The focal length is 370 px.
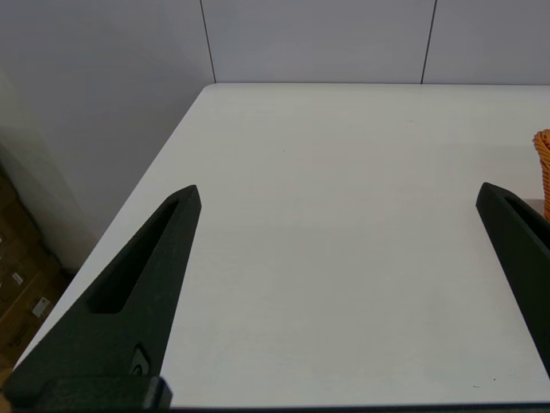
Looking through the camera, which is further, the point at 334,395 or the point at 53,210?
the point at 53,210

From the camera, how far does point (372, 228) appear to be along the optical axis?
396 millimetres

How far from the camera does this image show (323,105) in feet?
2.076

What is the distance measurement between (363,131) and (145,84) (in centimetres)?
44.5

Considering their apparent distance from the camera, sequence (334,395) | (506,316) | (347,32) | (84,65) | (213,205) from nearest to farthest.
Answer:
1. (334,395)
2. (506,316)
3. (213,205)
4. (347,32)
5. (84,65)

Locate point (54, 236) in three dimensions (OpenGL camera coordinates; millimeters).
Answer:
(-645, -89, -1163)

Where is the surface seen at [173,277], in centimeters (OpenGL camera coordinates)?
(-2.6, -1.9, -10.0)

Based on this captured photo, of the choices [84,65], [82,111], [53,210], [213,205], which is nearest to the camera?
[213,205]

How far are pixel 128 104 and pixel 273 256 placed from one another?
0.561 meters

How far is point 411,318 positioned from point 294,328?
10.2 cm

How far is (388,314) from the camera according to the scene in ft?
1.019

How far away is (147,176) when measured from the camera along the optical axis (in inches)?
19.72

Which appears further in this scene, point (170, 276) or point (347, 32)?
point (347, 32)

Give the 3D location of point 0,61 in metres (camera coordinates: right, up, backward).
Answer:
(-0.509, 0.271, -0.755)

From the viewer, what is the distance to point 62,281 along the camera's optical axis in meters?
1.255

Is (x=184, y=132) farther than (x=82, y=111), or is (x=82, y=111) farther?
(x=82, y=111)

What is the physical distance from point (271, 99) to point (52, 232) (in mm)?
845

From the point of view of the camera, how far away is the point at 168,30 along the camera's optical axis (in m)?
0.677

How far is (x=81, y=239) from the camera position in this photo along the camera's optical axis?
1.159 m

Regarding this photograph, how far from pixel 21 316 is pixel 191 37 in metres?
0.933

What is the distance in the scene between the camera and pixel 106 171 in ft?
2.962

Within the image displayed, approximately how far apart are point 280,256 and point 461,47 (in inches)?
21.20

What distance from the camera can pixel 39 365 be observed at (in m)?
0.068
